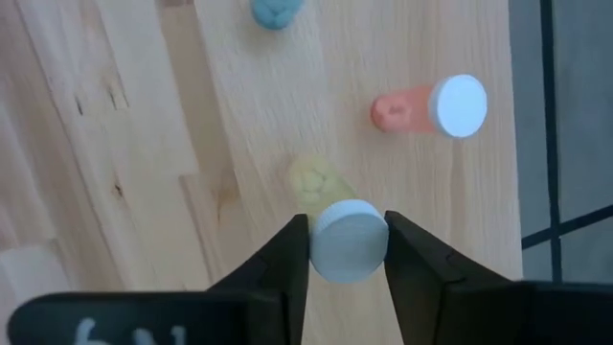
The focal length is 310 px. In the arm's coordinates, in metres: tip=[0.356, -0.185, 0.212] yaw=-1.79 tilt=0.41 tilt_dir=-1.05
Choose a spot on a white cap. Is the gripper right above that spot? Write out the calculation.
White cap: at (349, 239)
Going straight down, the gripper lands at: (341, 228)
Error right in the image ≈ -0.003 m
Error up in the image ≈ 0.001 m
Image right, in the arm's axes = (cos(yaw), sin(yaw)) = (cos(-1.79), sin(-1.79)) = (-0.217, -0.976)
Image up, in the arm's axes = (-sin(yaw), cos(yaw)) = (0.976, -0.217)
Move = error right * image right + error up * image up = -0.003 * (-0.217, -0.976) + 0.001 * (0.976, -0.217) = (0.002, 0.003) m
Goal = tip + move = (0.356, -0.185) + (0.002, 0.003) = (0.358, -0.182) m
Distance to move = sqrt(0.002^2 + 0.003^2) = 0.004 m
Lined up (within 0.02 m)? 0.004 < 0.02, so yes
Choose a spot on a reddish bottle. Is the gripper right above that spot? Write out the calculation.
Reddish bottle: at (397, 111)
Going straight down, the gripper lands at: (341, 228)
Error right in the image ≈ 0.055 m
Error up in the image ≈ 0.048 m
Image right, in the arm's axes = (cos(yaw), sin(yaw)) = (cos(-1.79), sin(-1.79)) = (-0.217, -0.976)
Image up, in the arm's axes = (-sin(yaw), cos(yaw)) = (0.976, -0.217)
Move = error right * image right + error up * image up = 0.055 * (-0.217, -0.976) + 0.048 * (0.976, -0.217) = (0.035, -0.064) m
Goal = tip + move = (0.356, -0.185) + (0.035, -0.064) = (0.391, -0.249) m
Distance to move = sqrt(0.035^2 + (-0.064)^2) = 0.073 m
Lined up (within 0.02 m)? 0.073 >= 0.02, so no
